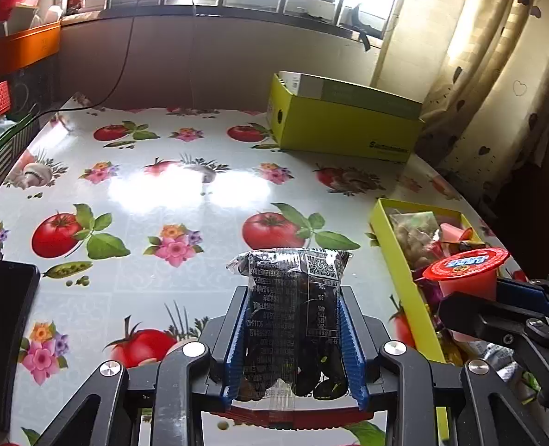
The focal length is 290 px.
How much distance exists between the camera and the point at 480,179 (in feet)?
2.68

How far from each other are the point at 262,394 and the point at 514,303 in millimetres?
136

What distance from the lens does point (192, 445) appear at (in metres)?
0.05

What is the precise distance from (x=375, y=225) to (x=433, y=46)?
19.65 inches

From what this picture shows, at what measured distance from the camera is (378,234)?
1.055 feet

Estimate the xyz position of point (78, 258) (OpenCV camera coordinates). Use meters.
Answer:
(-0.193, 0.035, 0.230)

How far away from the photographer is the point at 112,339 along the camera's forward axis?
18.4cm

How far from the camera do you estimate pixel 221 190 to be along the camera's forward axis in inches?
13.70

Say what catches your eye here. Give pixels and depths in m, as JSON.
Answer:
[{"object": "dark packet", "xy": [292, 314], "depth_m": 0.107}]

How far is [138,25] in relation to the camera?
1.575 ft

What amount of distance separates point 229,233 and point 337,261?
0.19m

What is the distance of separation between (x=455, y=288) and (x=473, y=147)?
0.91 m

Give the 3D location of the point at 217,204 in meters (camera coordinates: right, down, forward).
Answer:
(-0.067, -0.021, 0.327)

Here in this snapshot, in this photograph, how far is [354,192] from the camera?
39.9cm

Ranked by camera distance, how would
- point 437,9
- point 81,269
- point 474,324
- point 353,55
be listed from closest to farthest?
point 474,324, point 81,269, point 437,9, point 353,55

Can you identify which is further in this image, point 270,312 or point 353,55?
point 353,55

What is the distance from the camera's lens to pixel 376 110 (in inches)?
17.20

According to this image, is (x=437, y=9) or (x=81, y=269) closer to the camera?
(x=81, y=269)
